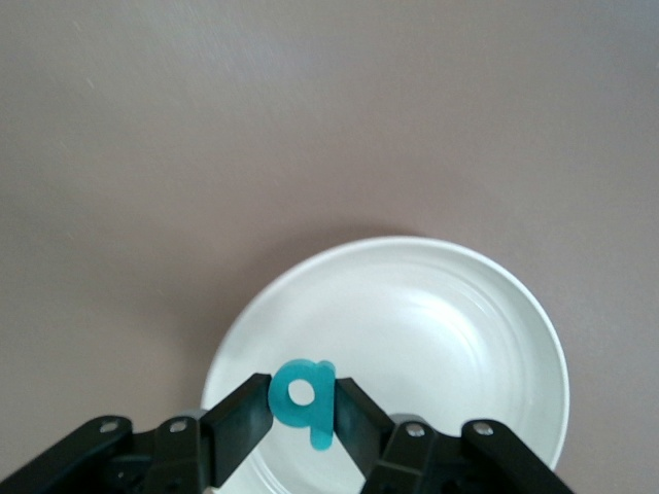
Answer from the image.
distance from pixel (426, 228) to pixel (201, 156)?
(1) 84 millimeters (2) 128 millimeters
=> 2
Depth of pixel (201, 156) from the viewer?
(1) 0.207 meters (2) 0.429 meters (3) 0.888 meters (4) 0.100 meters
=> 1
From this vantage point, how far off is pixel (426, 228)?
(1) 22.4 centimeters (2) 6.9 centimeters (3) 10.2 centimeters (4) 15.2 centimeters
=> 1
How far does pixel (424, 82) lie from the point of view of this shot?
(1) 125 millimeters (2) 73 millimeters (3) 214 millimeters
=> 3
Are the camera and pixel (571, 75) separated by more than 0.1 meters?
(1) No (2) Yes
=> 2
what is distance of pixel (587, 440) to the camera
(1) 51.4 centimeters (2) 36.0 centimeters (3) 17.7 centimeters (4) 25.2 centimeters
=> 4
